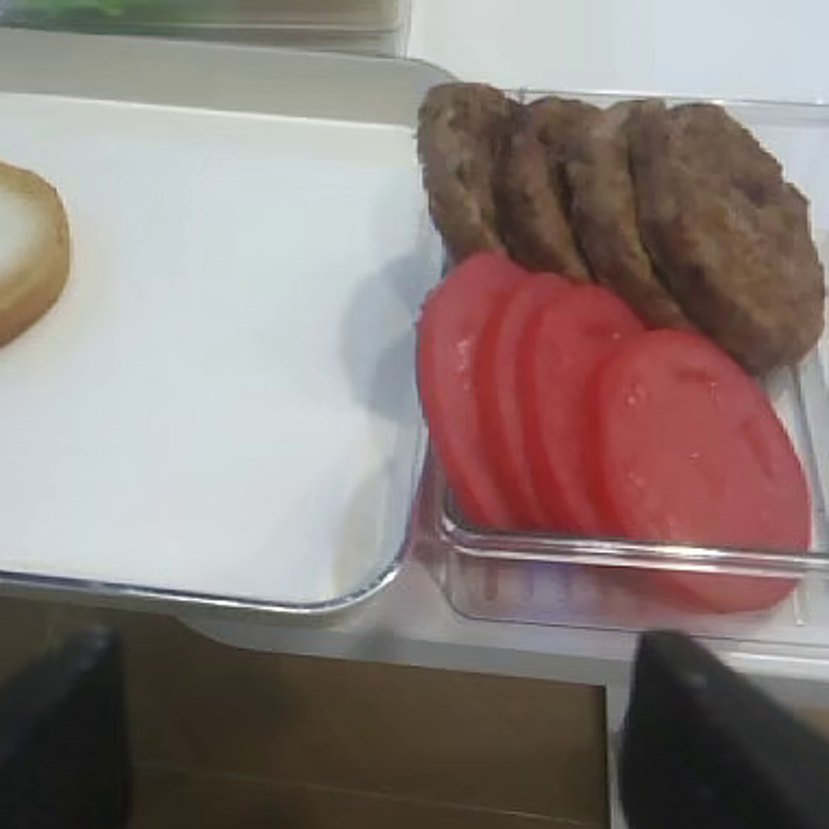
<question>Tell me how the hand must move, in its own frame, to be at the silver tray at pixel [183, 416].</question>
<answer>It's 6.2 centimetres to the left, 3.6 centimetres down and 22.2 centimetres forward in the gripper's frame.</answer>
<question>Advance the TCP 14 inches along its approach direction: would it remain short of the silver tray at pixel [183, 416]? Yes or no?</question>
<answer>No</answer>
